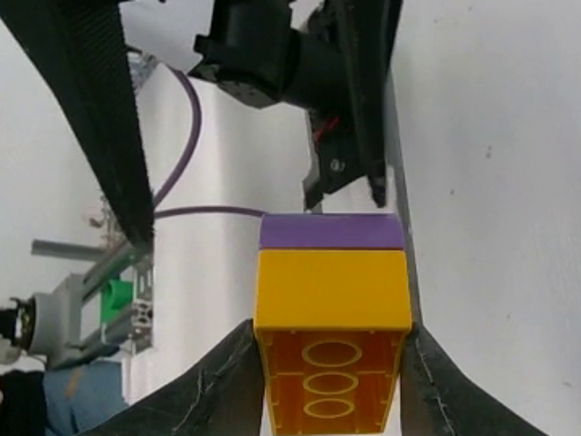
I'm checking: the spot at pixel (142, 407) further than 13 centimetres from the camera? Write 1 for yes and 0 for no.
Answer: 0
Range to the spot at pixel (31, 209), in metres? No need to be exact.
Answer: 2.28 metres
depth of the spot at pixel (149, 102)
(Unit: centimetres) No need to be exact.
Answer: 106 centimetres
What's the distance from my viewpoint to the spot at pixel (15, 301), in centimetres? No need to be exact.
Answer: 113 centimetres
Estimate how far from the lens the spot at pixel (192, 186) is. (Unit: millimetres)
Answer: 871 millimetres
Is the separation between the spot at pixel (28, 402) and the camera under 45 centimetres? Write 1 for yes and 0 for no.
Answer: 0
